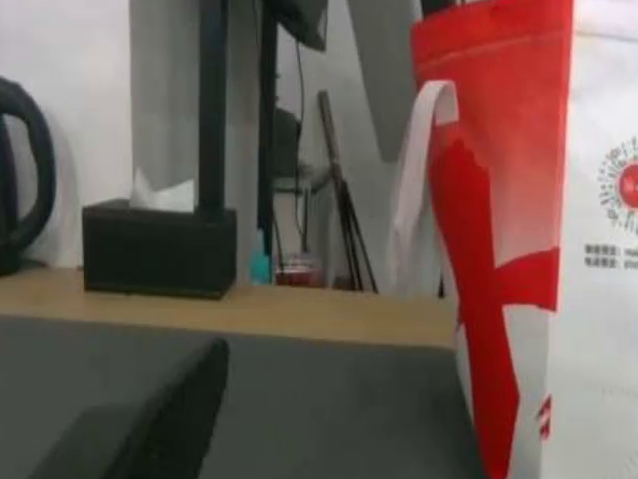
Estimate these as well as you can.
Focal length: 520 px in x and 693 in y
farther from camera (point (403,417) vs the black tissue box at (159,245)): black tissue box at (159,245)
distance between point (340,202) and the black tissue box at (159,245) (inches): 85.5
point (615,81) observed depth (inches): 12.3
